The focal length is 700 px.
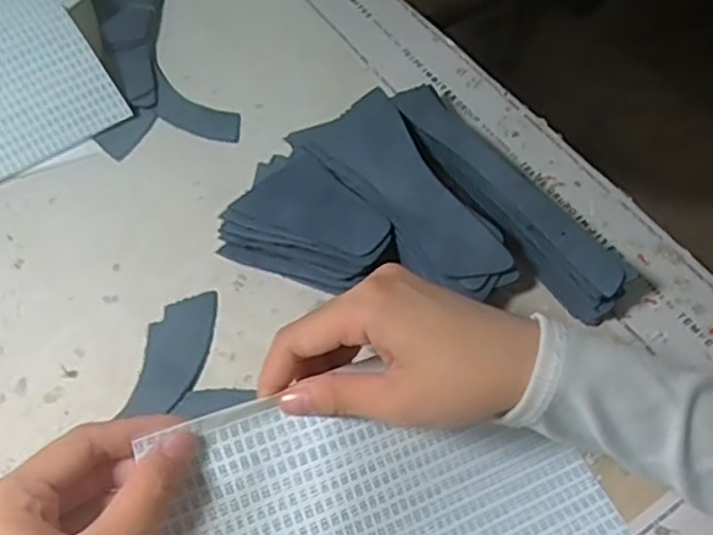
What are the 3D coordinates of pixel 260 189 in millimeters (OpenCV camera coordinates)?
(-58, -47, 429)

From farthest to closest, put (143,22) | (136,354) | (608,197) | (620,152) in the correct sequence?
(620,152) → (143,22) → (608,197) → (136,354)

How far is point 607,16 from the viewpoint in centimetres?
177.1

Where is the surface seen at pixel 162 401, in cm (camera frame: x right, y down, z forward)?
(-10.5, 7.2, 38.3)

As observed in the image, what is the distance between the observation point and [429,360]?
0.280 metres

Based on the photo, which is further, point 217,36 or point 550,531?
point 217,36

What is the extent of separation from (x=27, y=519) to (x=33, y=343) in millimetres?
178

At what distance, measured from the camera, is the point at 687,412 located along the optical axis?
0.273 meters

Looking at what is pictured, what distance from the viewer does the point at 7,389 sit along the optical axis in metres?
0.393

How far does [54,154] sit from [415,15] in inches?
11.48

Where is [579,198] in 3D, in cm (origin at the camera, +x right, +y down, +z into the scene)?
(14.4, -4.5, 44.5)

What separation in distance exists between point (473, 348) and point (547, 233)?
0.146 meters

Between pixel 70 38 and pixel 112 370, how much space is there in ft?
0.833

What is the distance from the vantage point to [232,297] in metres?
0.423

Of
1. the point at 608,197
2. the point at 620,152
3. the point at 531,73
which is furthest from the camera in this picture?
the point at 531,73

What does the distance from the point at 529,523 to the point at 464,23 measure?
6.214 ft

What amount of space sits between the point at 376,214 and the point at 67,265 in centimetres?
19.5

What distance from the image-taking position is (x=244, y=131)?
50.6 centimetres

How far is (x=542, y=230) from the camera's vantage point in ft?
1.304

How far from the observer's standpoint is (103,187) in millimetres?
478

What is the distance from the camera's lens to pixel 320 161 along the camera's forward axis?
0.439 m

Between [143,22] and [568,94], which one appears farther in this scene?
[568,94]

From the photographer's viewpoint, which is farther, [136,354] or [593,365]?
[136,354]
